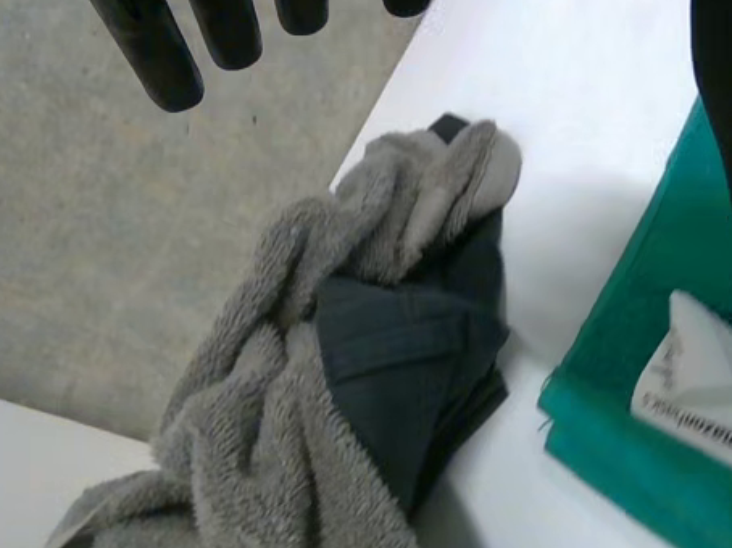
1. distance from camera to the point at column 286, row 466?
Roughly 8.6 in
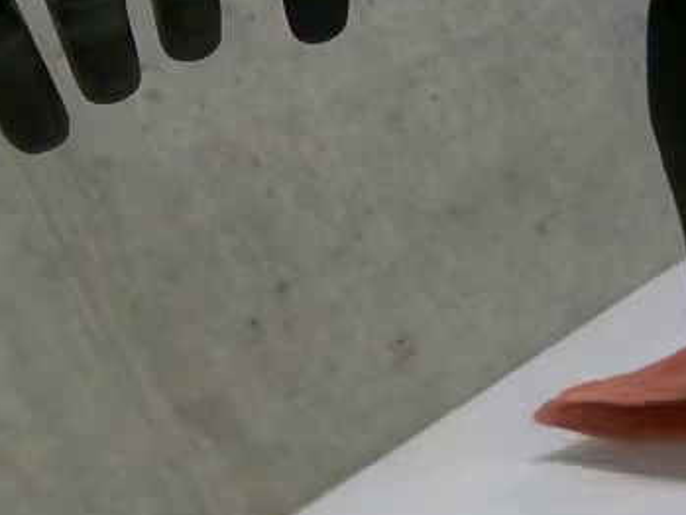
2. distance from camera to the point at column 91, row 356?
Roughly 22.4 in
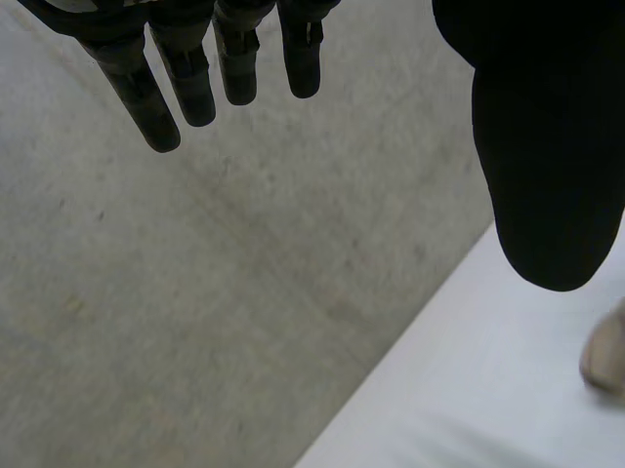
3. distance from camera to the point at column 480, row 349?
Roughly 17.0 in
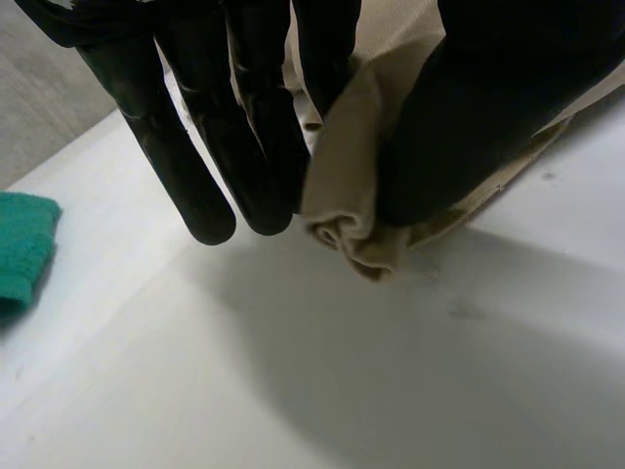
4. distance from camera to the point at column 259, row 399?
Roughly 4.8 in
